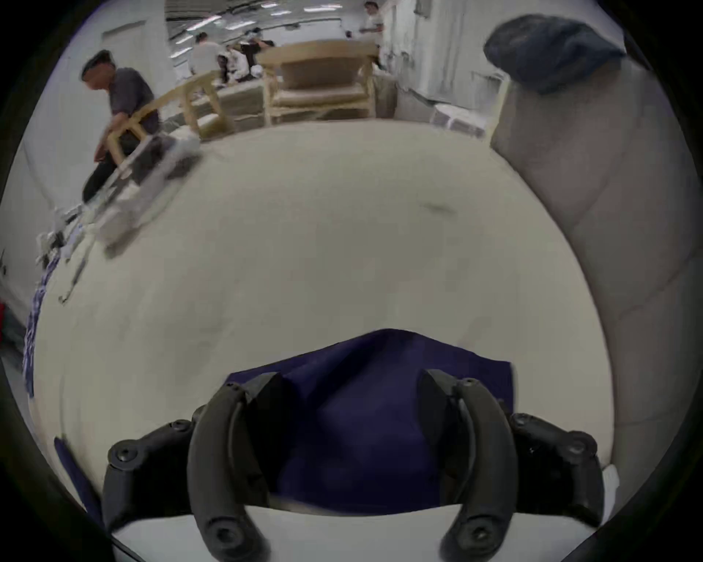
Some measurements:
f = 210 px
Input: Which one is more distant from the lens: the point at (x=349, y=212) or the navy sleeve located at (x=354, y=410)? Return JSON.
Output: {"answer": "point at (x=349, y=212)"}
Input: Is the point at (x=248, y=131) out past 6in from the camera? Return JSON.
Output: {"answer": true}
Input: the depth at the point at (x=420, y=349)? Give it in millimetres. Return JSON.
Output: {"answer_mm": 136}
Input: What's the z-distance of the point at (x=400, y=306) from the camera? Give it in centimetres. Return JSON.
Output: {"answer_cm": 15.7}
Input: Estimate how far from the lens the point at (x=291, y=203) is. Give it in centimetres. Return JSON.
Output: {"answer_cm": 21.6}
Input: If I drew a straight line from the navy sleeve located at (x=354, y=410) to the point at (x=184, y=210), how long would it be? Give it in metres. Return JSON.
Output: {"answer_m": 0.313}
